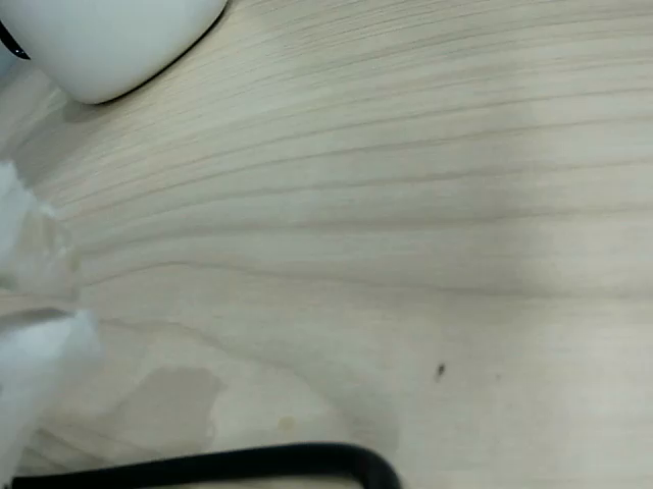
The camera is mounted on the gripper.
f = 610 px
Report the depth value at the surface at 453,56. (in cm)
Approximately 11.5 cm
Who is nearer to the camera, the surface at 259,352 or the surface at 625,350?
The surface at 625,350
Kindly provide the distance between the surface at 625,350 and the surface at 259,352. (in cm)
Approximately 5.3 cm
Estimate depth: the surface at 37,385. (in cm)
Approximately 10.8 cm
